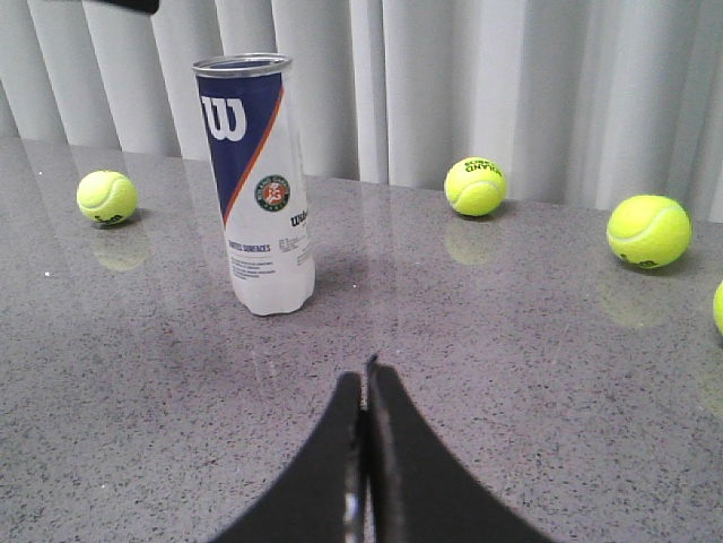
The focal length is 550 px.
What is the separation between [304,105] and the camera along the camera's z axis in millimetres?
779

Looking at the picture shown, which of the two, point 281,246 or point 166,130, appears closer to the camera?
point 281,246

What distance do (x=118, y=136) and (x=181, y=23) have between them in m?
0.294

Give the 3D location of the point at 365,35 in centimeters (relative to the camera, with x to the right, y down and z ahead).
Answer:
(0.9, -27.2, 68.3)

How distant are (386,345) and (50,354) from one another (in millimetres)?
274

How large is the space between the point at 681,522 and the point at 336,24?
63.6 centimetres

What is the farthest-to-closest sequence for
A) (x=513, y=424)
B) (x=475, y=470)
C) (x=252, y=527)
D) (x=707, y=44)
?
1. (x=707, y=44)
2. (x=513, y=424)
3. (x=475, y=470)
4. (x=252, y=527)

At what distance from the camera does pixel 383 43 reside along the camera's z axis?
2.242 feet

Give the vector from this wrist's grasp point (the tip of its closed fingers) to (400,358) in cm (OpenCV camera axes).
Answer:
(2.9, 4.4, 30.8)

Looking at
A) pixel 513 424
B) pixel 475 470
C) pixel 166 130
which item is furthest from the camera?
pixel 166 130

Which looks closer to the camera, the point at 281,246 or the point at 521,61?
the point at 281,246

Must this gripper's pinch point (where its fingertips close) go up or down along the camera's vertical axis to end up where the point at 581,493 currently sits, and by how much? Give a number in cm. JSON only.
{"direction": "down", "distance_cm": 9.7}

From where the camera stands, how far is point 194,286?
546 millimetres

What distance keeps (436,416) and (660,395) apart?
0.494 feet

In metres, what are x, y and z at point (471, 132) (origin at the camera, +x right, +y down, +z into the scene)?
(0.142, -0.157, 0.699)

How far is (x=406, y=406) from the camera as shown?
3.77 inches

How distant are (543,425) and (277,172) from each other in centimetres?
25.5

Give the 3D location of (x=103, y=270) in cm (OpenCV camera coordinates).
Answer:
(-26.7, 1.3, 58.6)

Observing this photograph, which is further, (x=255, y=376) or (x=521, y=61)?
(x=521, y=61)

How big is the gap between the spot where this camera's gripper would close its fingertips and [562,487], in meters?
0.245

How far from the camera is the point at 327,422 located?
9.1 cm

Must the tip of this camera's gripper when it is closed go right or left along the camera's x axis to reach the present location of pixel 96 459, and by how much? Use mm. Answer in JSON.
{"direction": "left", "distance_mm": 167}

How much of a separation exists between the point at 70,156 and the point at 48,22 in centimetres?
22.1

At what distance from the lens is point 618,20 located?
58.0 centimetres

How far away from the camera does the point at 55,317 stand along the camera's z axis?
0.508 meters

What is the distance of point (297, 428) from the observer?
36.6 centimetres

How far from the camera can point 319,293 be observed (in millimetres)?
518
